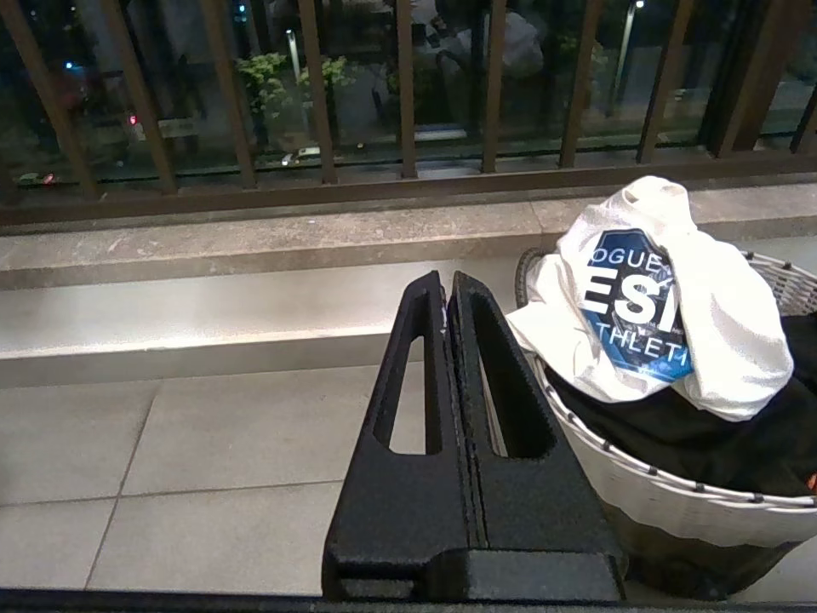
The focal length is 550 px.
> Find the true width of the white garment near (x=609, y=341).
25.3 cm
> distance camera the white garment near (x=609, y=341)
52.7 cm
